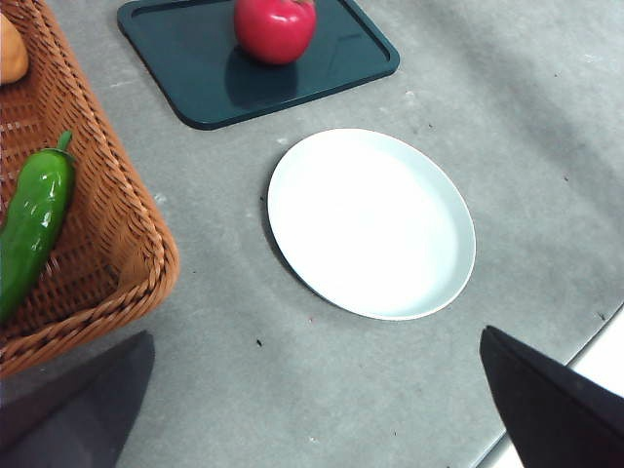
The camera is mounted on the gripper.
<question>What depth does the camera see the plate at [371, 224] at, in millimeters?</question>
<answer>around 388 millimeters</answer>
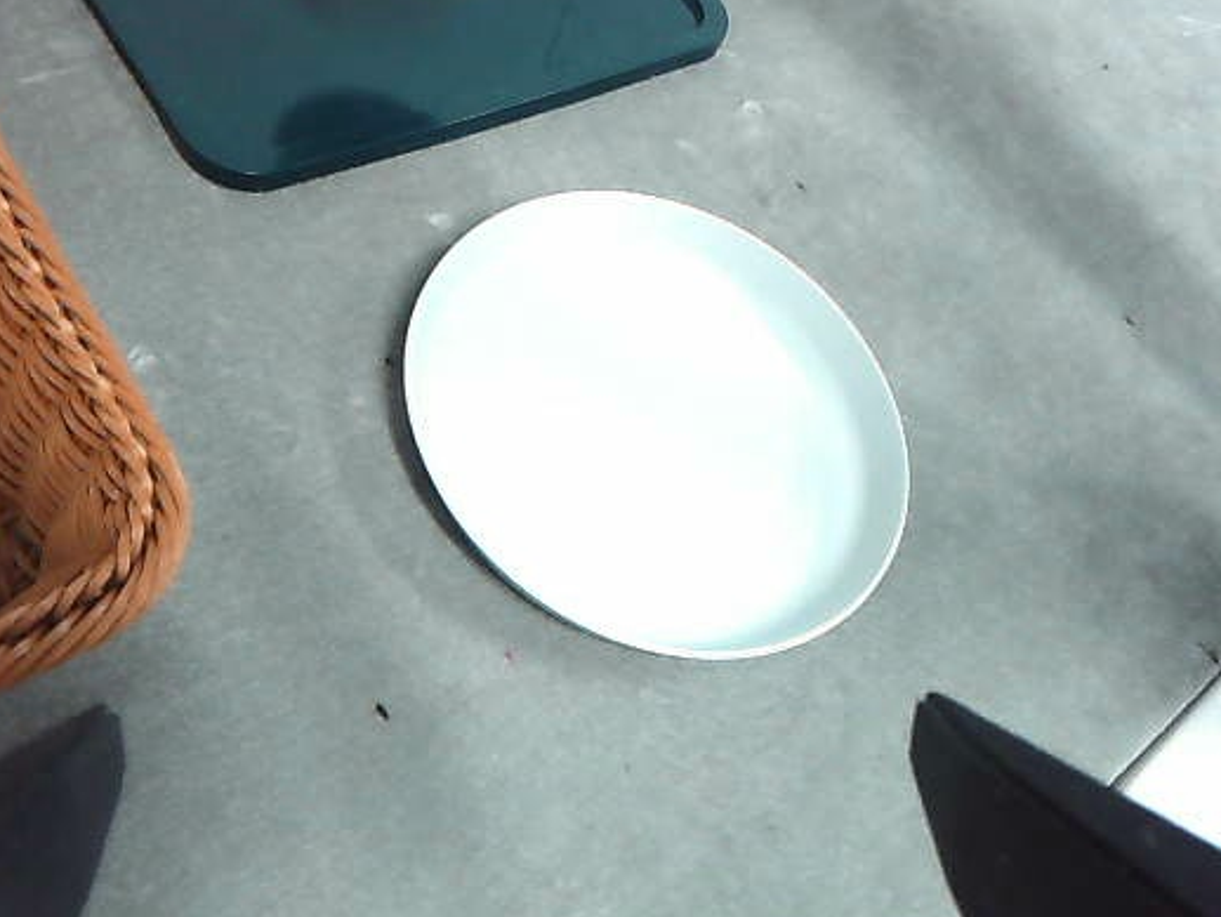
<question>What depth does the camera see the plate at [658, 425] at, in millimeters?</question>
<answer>around 386 millimeters</answer>
